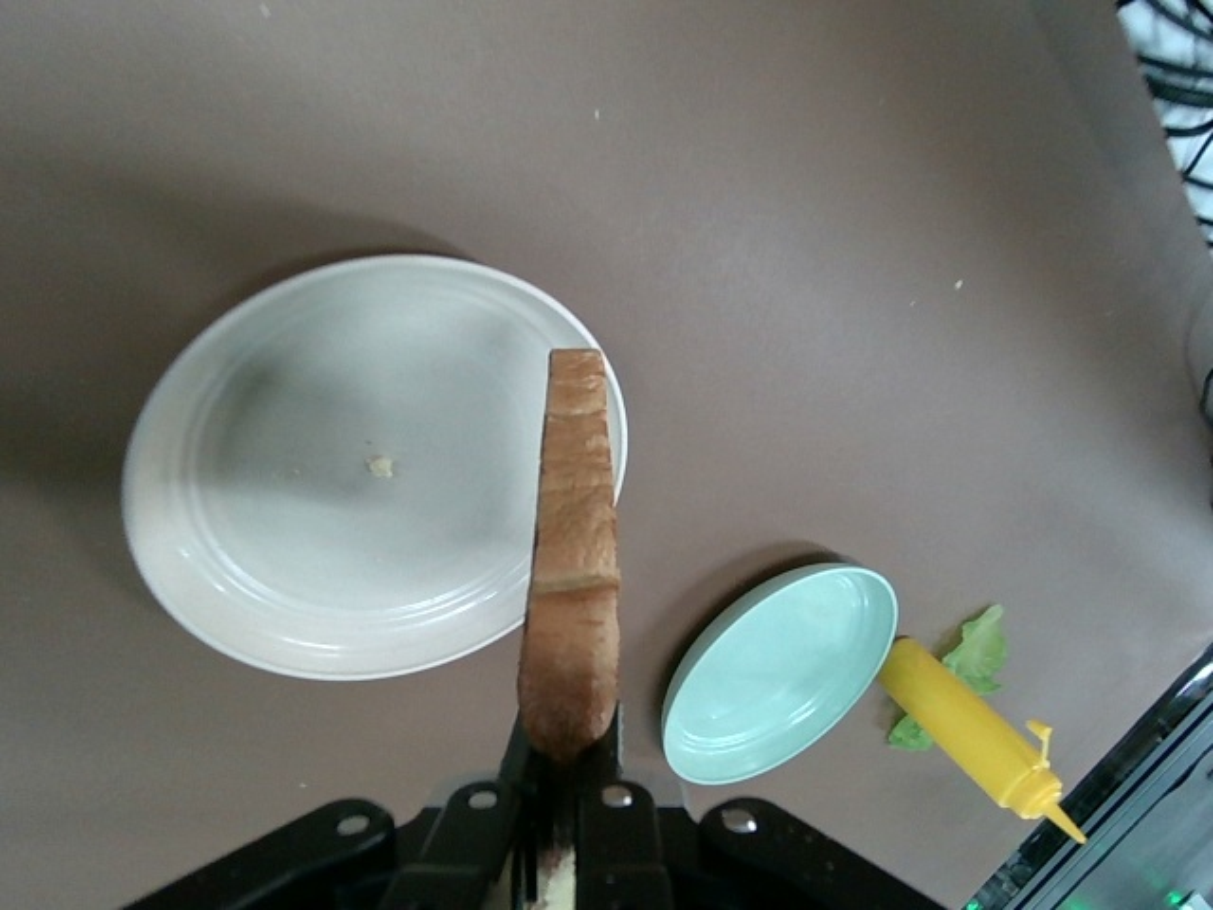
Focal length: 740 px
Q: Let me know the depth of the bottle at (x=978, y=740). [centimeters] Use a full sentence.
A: From the viewpoint of this photo, the bottle at (x=978, y=740) is 55.1 cm away.
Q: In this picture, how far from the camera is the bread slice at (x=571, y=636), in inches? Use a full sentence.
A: The distance from the camera to the bread slice at (x=571, y=636) is 4.9 in.
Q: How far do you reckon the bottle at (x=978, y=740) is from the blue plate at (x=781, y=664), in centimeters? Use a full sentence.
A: The Euclidean distance from the bottle at (x=978, y=740) to the blue plate at (x=781, y=664) measures 15.8 cm.
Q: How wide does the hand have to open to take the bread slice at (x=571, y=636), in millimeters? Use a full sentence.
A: The bread slice at (x=571, y=636) is roughly 15 mm across.
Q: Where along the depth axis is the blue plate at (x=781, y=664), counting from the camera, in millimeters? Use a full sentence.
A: Along the camera's viewing axis, the blue plate at (x=781, y=664) is 560 mm out.
